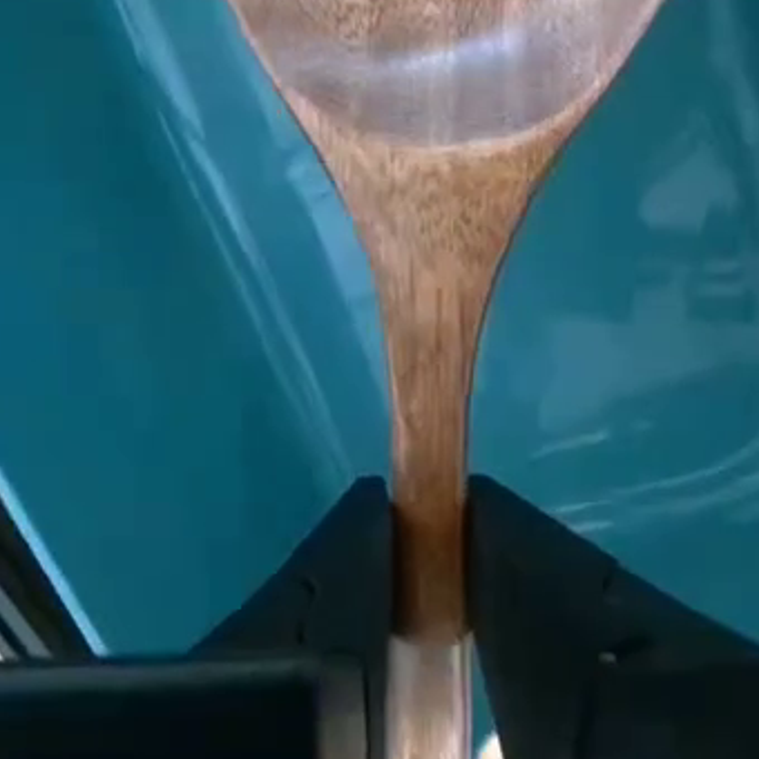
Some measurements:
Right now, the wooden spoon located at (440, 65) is 6.1 centimetres from the gripper tips.
